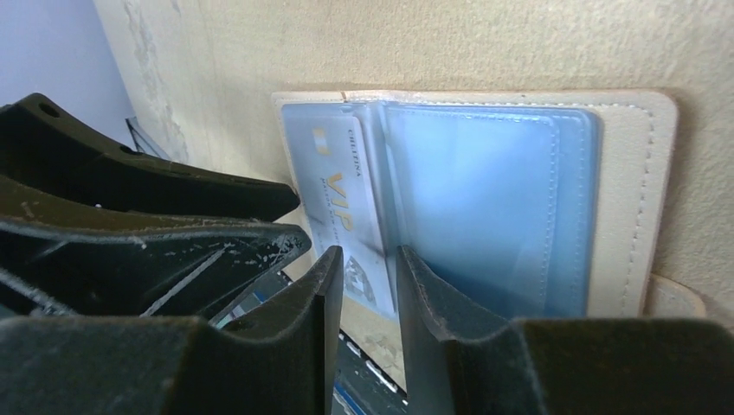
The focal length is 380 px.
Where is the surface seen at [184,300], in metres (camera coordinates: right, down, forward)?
(-0.078, 0.036, 0.154)

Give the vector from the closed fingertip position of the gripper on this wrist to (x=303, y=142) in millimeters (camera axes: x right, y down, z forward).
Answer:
(-30, -47, 19)

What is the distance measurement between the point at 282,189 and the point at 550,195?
0.135 m

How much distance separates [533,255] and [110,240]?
13.6 cm

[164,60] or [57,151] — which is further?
[164,60]

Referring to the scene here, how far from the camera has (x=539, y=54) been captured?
3.35 inches

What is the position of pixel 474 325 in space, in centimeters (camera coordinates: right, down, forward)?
(2.0, 2.2, 7.4)

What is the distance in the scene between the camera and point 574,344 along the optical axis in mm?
32

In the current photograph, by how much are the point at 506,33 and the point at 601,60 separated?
0.023m

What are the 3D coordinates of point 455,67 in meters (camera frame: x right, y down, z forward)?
(0.023, -0.041, 0.103)

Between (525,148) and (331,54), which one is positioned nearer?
(525,148)

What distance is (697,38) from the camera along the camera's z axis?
6.4 cm

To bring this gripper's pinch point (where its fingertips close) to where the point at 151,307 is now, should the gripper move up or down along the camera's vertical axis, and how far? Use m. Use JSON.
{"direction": "down", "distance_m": 0.022}

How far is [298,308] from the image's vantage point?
84 millimetres

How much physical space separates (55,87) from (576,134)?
667mm

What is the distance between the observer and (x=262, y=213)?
0.640ft

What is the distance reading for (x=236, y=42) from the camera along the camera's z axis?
202 mm

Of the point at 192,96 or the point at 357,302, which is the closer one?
the point at 357,302

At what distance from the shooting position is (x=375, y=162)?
0.137 meters

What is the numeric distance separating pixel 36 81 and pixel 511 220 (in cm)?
65.5

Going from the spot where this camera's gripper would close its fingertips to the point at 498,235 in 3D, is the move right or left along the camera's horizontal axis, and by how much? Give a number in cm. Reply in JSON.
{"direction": "right", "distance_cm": 3.8}

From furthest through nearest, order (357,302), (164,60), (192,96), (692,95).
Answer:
(164,60) > (192,96) > (357,302) > (692,95)

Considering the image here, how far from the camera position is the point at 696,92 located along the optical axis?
6.7 cm

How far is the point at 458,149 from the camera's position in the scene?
11.0 centimetres

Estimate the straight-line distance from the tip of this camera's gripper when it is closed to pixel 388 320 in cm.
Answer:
5.4

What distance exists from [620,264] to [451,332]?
5.0 centimetres

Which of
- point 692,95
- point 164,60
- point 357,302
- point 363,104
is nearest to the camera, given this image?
point 692,95
